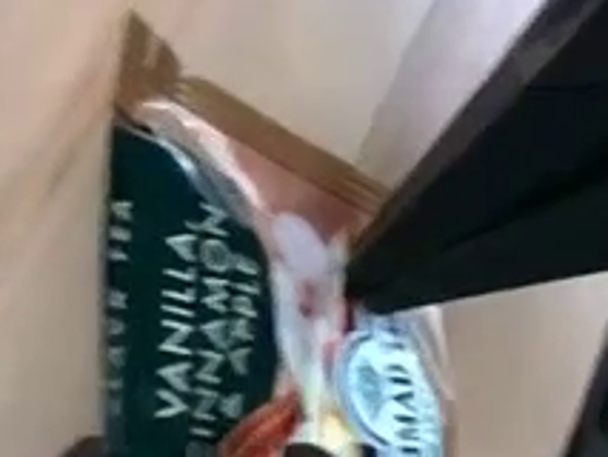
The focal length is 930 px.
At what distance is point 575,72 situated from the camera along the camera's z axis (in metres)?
0.118

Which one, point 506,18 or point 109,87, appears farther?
point 506,18

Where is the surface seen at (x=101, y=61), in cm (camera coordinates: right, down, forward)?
(-2.2, -1.8, 9.9)

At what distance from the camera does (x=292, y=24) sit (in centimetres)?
12.3

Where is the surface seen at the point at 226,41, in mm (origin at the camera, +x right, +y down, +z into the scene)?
(-10, -22, 114)

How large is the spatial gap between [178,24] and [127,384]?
0.041m

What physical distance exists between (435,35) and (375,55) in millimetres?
15

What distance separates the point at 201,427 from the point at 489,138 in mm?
51

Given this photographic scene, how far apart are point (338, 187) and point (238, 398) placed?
3.3cm

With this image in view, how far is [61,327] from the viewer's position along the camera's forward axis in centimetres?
9.6

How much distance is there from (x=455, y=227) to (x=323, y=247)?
0.058ft

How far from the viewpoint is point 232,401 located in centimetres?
11.2

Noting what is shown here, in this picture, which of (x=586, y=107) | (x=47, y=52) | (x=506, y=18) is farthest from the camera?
(x=506, y=18)

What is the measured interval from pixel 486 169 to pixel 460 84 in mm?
31

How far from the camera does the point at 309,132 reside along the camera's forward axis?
125mm

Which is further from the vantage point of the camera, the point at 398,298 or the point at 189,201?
the point at 398,298

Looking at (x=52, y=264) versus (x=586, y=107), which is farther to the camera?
(x=586, y=107)

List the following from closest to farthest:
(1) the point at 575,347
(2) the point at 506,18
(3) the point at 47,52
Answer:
(3) the point at 47,52 < (2) the point at 506,18 < (1) the point at 575,347

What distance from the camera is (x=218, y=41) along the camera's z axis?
113 mm

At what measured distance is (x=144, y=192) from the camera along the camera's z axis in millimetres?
103

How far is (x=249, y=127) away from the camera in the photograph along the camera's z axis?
0.117 meters

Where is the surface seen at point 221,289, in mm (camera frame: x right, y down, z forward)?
(-10, 7, 111)

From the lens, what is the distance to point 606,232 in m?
0.124
